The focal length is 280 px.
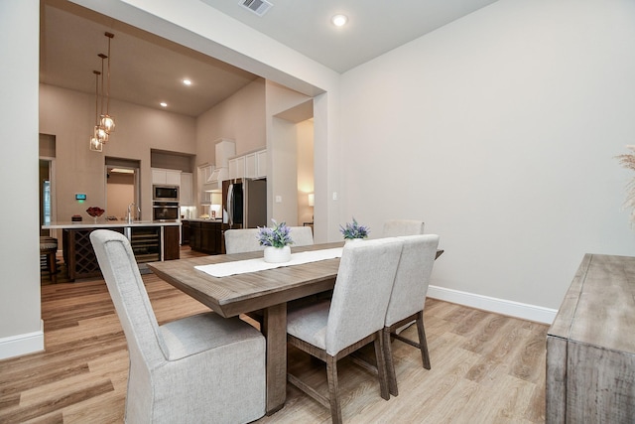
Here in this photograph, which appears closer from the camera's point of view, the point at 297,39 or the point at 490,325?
the point at 490,325

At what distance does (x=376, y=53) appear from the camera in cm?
383

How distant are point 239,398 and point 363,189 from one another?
3.16 meters

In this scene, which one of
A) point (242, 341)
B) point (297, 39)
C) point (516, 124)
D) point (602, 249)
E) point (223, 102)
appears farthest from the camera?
point (223, 102)

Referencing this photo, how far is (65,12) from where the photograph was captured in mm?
4086

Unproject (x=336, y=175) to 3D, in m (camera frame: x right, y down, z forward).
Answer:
(0.30, -0.57, 4.38)

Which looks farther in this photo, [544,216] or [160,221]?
[160,221]

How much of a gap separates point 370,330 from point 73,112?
855 cm

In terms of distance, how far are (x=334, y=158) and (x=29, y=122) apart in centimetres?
328

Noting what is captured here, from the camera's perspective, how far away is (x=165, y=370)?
45.9 inches

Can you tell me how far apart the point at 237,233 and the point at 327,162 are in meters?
2.32

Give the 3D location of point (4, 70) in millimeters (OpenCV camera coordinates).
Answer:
(-2188, -985, 1986)

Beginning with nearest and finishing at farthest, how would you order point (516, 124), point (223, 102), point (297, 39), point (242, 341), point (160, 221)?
1. point (242, 341)
2. point (516, 124)
3. point (297, 39)
4. point (160, 221)
5. point (223, 102)

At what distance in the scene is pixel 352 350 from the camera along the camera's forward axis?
1469 millimetres

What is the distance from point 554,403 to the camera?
68cm

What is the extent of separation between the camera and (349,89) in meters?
4.27

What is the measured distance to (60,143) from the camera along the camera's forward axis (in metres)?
6.55

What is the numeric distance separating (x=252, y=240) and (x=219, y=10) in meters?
2.45

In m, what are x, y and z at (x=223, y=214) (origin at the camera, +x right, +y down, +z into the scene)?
(-1.97, 0.06, 5.96)

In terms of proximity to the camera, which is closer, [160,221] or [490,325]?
[490,325]

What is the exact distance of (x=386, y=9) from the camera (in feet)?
9.86

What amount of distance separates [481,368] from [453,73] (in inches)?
116

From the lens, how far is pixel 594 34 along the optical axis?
2387 mm
